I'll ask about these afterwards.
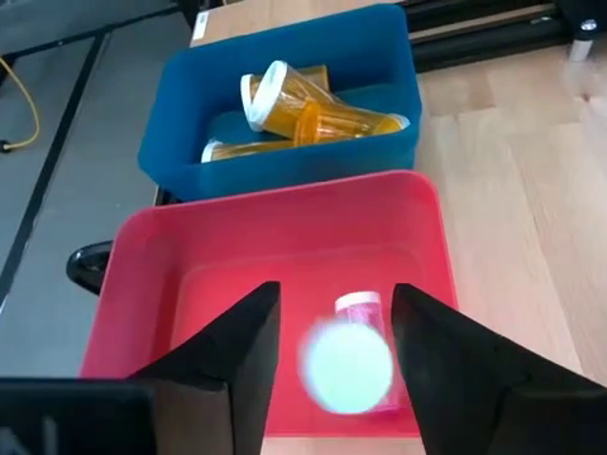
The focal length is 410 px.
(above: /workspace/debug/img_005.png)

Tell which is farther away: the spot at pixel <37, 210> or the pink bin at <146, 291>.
the spot at pixel <37, 210>
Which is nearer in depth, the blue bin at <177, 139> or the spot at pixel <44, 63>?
the blue bin at <177, 139>
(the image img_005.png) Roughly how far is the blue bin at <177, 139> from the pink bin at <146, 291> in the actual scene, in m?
approximately 0.12 meters
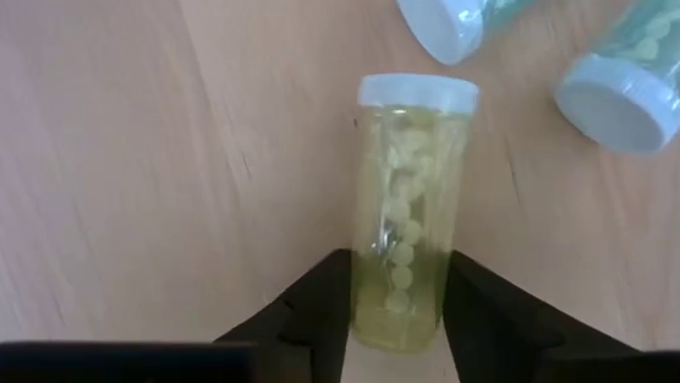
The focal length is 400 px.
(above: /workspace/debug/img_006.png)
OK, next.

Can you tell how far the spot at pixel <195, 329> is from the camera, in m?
approximately 0.12 meters
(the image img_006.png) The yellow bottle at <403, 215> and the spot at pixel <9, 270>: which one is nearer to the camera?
the yellow bottle at <403, 215>
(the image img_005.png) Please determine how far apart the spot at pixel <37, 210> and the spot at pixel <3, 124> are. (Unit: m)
approximately 0.76 meters
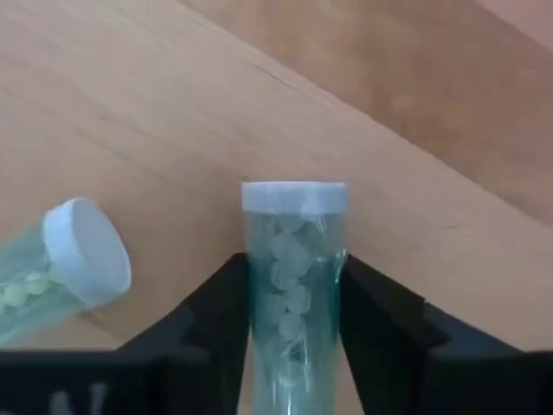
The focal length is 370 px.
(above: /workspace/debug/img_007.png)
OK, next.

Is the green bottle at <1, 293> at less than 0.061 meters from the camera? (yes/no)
no
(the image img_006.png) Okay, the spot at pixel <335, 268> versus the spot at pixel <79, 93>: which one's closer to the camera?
the spot at pixel <335, 268>
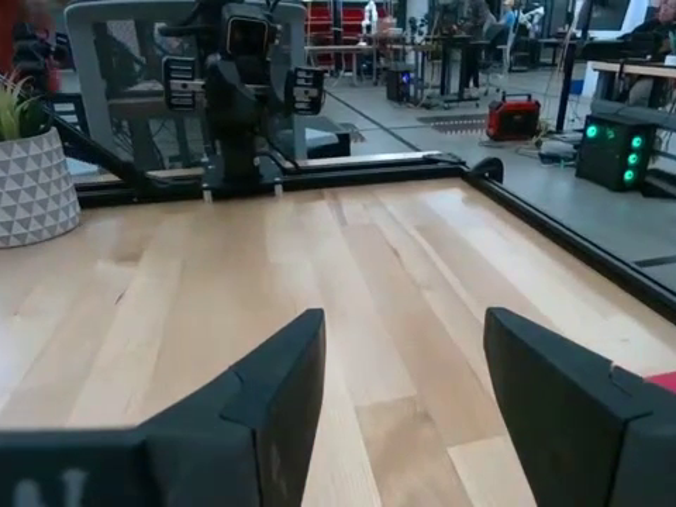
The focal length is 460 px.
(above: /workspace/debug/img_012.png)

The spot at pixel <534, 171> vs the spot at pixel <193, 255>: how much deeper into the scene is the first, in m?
approximately 2.94 meters
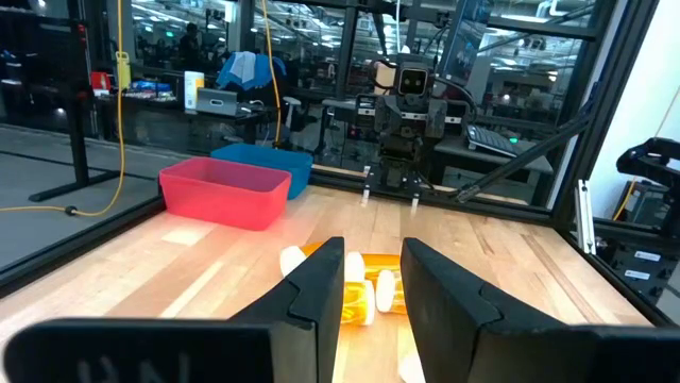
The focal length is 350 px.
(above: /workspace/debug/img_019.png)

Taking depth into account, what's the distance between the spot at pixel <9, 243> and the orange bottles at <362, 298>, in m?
approximately 2.21 meters
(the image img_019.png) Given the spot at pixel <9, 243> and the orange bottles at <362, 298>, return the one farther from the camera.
the spot at pixel <9, 243>
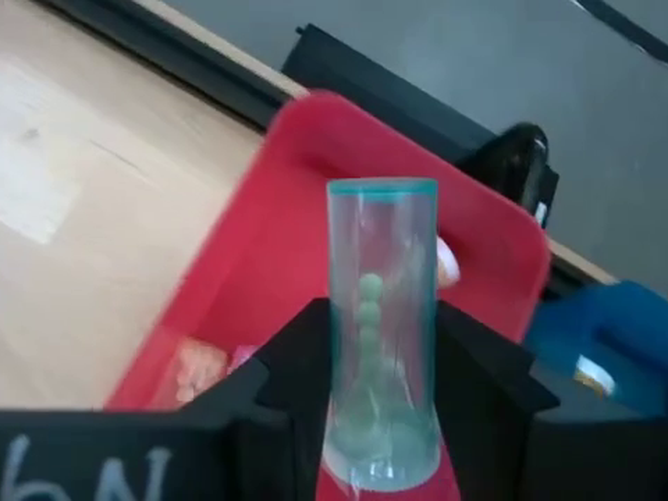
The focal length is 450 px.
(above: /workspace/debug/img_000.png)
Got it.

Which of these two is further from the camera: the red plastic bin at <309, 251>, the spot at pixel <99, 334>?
the red plastic bin at <309, 251>
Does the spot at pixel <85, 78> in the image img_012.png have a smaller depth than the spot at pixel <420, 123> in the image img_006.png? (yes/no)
no
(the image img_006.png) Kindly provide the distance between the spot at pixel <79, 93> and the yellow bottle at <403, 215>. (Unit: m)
approximately 0.10 meters
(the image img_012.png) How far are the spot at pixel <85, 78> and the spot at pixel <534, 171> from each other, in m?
approximately 3.34 meters
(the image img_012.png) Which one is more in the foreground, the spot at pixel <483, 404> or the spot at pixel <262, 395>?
the spot at pixel <262, 395>
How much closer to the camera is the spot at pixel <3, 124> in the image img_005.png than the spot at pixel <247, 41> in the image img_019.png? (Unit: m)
1.13 meters
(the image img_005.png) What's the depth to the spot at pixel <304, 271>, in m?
approximately 0.27 meters
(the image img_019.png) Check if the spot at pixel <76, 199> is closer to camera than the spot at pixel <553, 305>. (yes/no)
no
